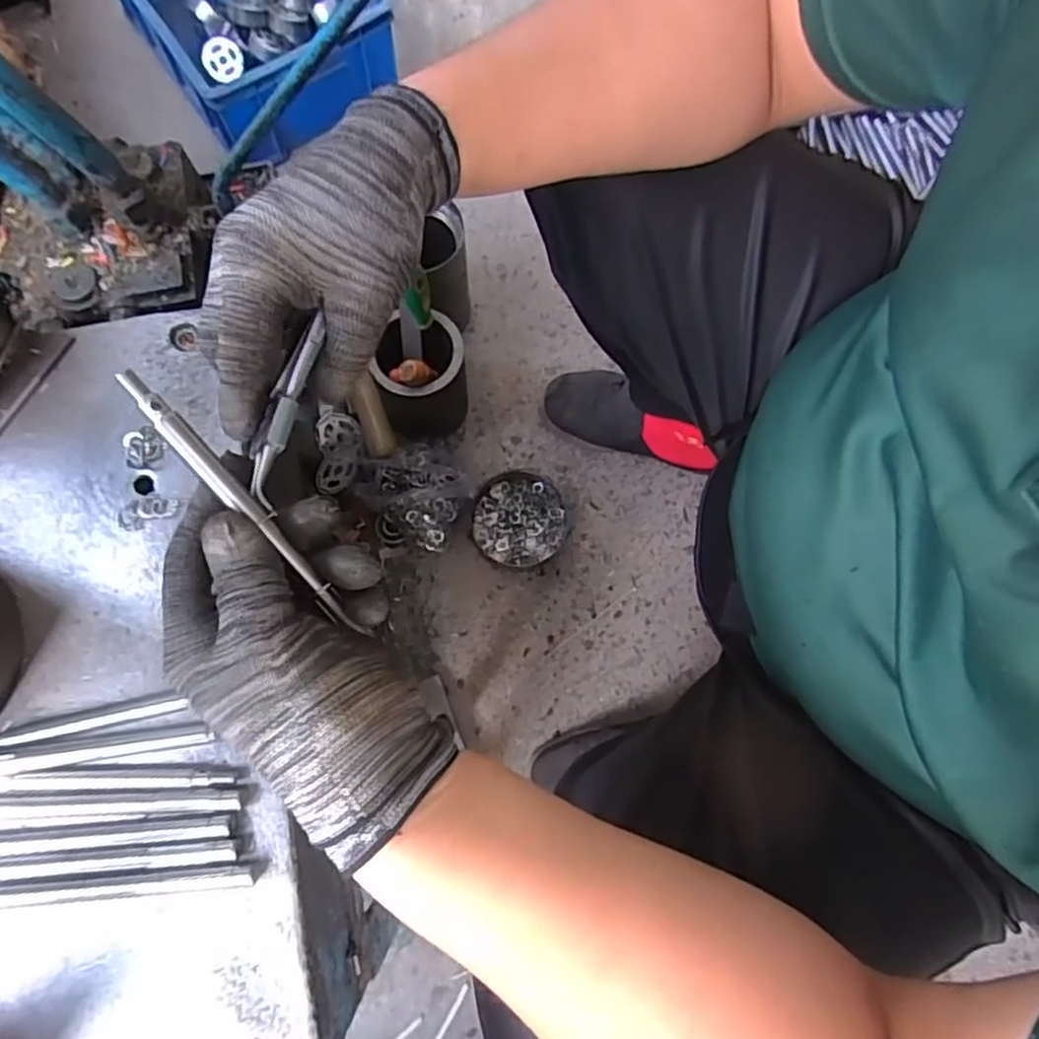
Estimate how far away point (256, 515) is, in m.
0.272
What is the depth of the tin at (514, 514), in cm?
84.5
